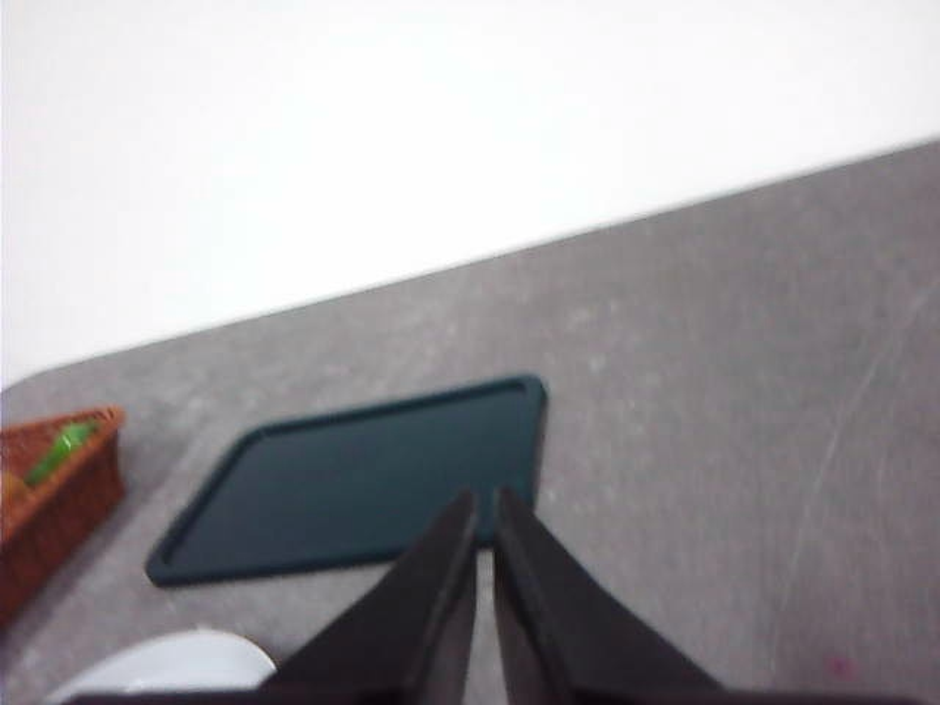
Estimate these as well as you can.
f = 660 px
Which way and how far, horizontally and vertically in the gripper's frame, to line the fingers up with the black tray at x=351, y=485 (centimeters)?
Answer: Left: 8.8 cm / down: 17.4 cm.
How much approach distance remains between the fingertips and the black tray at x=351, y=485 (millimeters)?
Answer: Approximately 279 mm.
